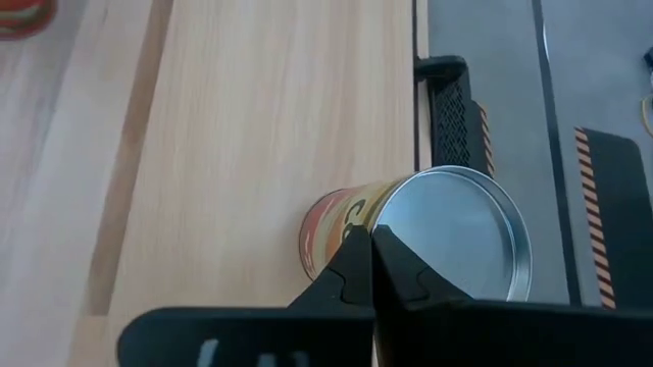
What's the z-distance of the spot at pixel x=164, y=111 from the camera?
About 21.0 centimetres
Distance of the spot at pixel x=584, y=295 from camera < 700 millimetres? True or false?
False
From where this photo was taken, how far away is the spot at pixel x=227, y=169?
About 21.5 centimetres
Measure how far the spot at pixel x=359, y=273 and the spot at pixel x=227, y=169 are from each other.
About 16.3 centimetres
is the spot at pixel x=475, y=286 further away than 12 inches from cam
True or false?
False
